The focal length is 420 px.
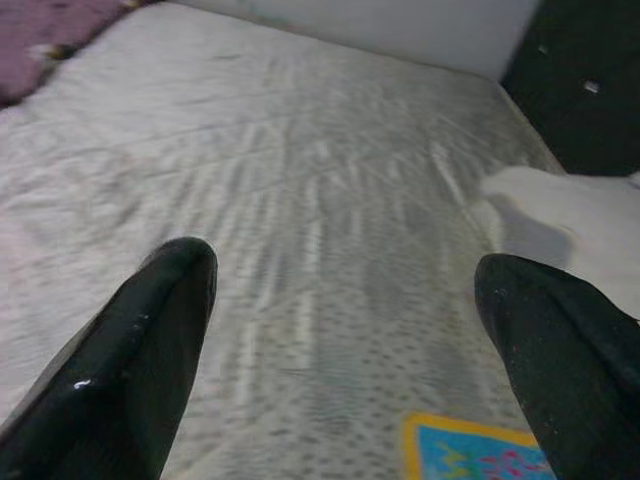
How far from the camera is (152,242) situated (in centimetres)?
53.6

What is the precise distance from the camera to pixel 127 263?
19.78 inches

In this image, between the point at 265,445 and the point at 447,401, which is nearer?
the point at 265,445

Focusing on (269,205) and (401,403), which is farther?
(269,205)

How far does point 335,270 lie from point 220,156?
0.299 metres

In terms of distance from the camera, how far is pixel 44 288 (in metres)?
0.455

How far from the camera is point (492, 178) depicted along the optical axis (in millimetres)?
739

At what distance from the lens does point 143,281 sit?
0.246ft

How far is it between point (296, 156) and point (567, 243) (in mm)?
455

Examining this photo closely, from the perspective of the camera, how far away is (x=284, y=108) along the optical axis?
0.885 m

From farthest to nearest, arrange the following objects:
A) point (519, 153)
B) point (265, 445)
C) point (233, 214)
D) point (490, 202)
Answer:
point (519, 153) > point (490, 202) > point (233, 214) > point (265, 445)

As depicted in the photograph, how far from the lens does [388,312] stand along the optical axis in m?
0.538

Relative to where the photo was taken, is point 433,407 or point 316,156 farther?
point 316,156

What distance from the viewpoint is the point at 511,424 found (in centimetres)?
46.4

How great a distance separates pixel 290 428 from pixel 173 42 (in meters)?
0.967

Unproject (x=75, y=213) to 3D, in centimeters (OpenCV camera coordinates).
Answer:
(-32.3, -3.5, 54.5)

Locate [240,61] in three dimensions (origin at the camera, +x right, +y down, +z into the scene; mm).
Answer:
(-197, -439, 1013)

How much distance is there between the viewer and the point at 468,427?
446 millimetres

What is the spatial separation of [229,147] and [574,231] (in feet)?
1.808

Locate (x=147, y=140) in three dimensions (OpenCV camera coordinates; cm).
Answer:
(-29.2, -16.9, 69.6)

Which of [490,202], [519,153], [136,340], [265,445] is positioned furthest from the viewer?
[519,153]

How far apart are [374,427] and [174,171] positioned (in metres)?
0.471

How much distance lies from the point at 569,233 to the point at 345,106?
58.1 centimetres
